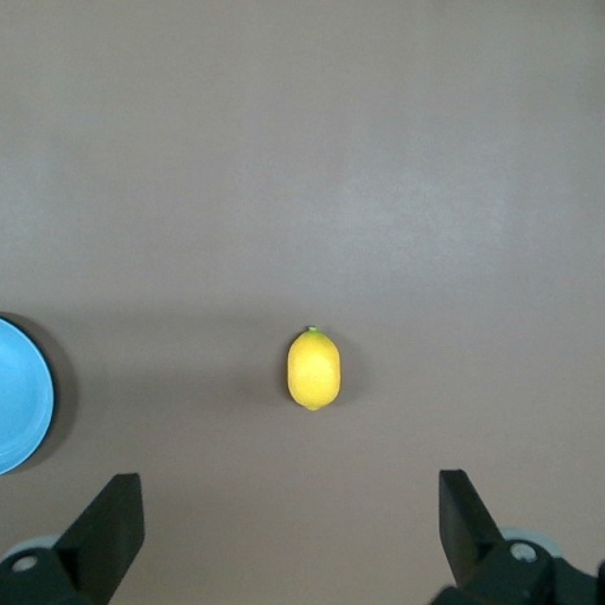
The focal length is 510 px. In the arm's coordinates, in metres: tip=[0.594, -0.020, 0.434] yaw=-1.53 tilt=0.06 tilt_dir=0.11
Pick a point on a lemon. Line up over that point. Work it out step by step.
Lemon: pixel (314, 354)
Where the gripper would land: (314, 325)
Gap right in the image ≈ 0.001 m
Gap up in the image ≈ -0.026 m
Image right, in the arm's axes = (cos(yaw), sin(yaw)) = (cos(-1.53), sin(-1.53)) = (0.041, -0.999)
Image up, in the arm's axes = (-sin(yaw), cos(yaw)) = (0.999, 0.041)
Move = gap right × image right + gap up × image up = 0.001 × (0.041, -0.999) + (-0.026) × (0.999, 0.041) = (-0.026, -0.002) m
Goal = tip + move = (0.594, -0.020) + (-0.026, -0.002) = (0.568, -0.022) m
Length of the move = √((-0.026)² + (-0.002)²) = 0.026 m
Lined up before the move (within 0.02 m)? 0.026 ≥ 0.02, so no
